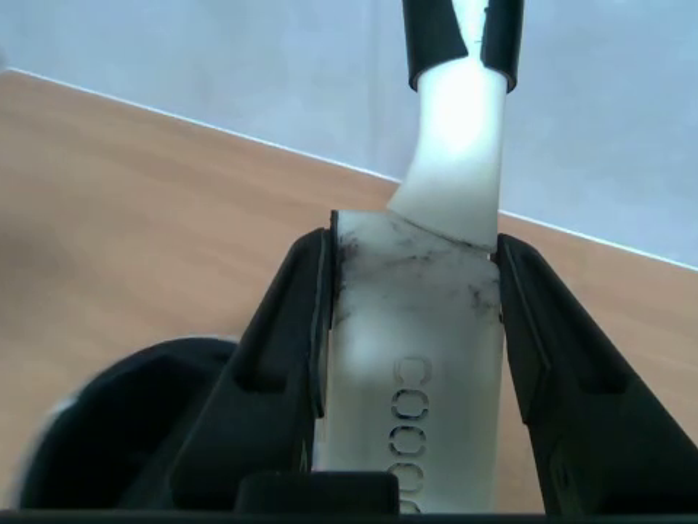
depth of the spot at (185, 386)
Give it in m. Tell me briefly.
0.282 m.

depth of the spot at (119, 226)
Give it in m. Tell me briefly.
0.675 m.

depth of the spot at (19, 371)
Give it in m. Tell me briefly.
0.509 m.

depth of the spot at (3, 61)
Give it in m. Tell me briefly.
0.917 m.

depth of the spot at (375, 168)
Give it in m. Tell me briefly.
0.663 m.

